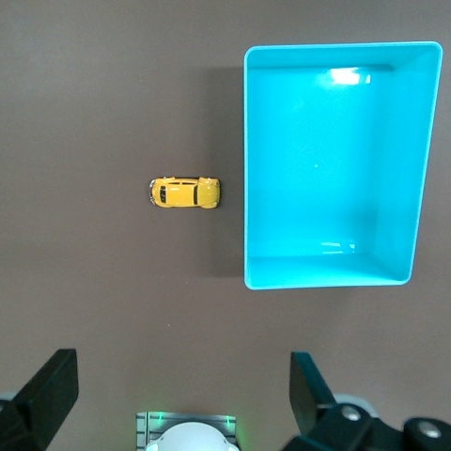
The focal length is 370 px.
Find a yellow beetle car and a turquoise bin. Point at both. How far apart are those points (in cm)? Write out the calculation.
Yellow beetle car: at (169, 192), depth ≈ 55.7 cm
Turquoise bin: at (338, 116), depth ≈ 55.3 cm
Gap across the image ≈ 28.2 cm
Depth gap = 55.7 − 55.3 = 0.4 cm
Straight-line distance = √(gap across the image² + depth gap²) = √(28.2² + 0.4²) = 28.2 cm
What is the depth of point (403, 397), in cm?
70.4
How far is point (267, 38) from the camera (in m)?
0.523
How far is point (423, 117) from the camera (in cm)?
46.6
